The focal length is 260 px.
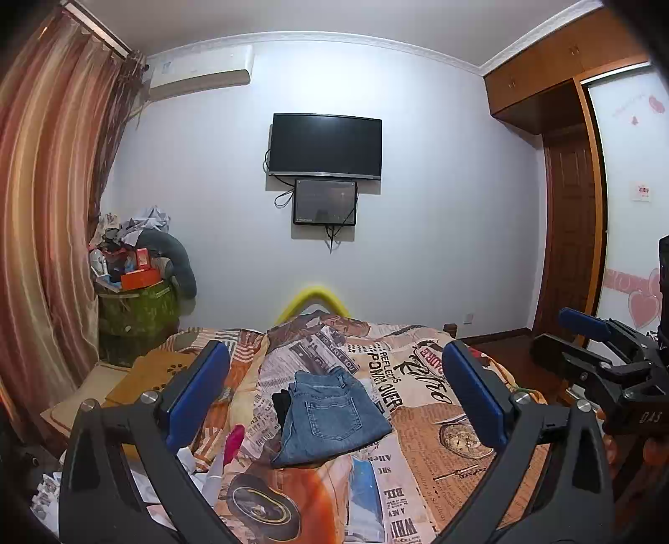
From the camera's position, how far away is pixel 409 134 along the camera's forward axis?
162.6 cm

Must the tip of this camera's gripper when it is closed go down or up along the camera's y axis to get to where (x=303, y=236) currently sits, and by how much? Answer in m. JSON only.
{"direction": "up", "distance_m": 0.258}

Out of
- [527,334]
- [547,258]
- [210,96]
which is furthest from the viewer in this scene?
[527,334]

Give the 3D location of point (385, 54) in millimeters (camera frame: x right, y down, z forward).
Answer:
(402, -1727, 1480)

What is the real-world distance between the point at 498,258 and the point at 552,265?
639 mm

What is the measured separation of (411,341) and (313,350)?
35.4cm

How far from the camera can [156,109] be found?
1.35 m

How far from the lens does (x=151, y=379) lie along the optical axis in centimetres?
61.5

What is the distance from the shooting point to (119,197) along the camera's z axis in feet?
4.65

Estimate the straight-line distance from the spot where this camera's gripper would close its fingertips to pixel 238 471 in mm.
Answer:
443

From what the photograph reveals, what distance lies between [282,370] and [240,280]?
105.6 centimetres

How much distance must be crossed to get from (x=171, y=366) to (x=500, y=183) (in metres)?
2.50

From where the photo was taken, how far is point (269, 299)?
1707 millimetres

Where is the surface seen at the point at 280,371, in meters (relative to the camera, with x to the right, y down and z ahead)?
(-0.169, 0.314, 0.742)

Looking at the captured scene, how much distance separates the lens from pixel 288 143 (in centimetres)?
148.6

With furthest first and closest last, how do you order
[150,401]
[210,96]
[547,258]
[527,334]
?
[527,334]
[547,258]
[210,96]
[150,401]

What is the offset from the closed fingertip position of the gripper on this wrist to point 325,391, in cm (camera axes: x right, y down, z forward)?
(-2.4, 27.4, 47.8)

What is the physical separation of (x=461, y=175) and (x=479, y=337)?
1.40 metres

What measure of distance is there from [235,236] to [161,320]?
73.8 centimetres

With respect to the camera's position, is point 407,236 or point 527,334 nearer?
point 407,236

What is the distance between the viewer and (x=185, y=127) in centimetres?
142.3

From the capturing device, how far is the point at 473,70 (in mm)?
1533

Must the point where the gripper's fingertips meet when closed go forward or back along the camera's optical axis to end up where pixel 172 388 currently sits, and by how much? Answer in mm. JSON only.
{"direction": "back", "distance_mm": 53}

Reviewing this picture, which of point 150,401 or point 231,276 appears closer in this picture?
point 150,401

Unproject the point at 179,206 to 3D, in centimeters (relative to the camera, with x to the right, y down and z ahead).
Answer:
(-108.7, -45.0, 151.6)

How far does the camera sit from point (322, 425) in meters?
0.48
